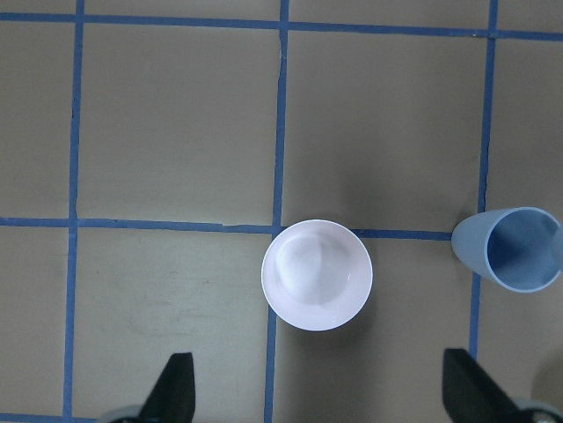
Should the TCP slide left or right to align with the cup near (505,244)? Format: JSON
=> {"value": "right"}
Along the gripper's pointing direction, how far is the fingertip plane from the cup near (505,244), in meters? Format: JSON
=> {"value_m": 0.299}
